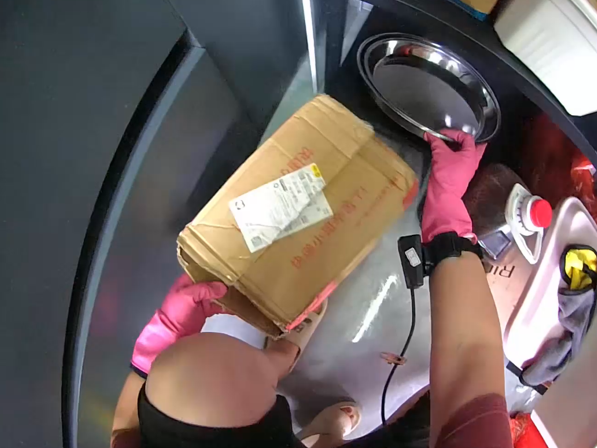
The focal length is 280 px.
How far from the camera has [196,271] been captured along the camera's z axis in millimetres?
376

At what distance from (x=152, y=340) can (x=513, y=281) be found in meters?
0.569

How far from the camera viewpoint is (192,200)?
1.218 ft

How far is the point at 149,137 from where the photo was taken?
0.774 ft

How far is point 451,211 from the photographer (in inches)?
13.10

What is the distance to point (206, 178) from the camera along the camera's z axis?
1.221 ft

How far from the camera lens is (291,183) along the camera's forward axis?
0.378 meters

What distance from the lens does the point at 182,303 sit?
0.338m

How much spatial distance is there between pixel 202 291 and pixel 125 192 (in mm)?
177

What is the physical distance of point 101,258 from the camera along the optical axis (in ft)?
0.775

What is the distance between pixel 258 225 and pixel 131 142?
0.647 feet

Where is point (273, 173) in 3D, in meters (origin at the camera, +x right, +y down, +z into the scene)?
(-0.033, -0.068, 0.376)

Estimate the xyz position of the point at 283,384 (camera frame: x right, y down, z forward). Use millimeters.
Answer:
(-31, 393, 616)

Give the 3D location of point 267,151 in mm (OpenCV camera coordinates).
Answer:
(-41, -99, 375)

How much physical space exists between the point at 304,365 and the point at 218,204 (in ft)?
1.486

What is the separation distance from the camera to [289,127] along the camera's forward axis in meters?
0.378
